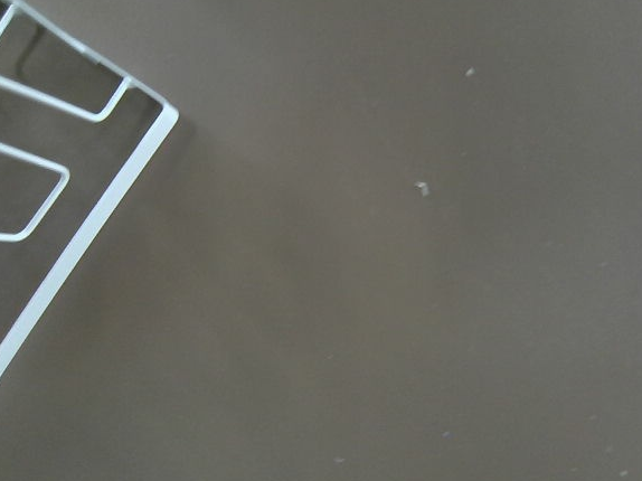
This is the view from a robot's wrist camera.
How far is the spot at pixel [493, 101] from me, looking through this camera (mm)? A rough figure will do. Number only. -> 252
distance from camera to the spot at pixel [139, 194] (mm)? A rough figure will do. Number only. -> 270
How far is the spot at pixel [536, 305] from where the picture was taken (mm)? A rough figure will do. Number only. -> 240
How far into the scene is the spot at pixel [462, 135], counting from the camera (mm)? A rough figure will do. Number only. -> 252
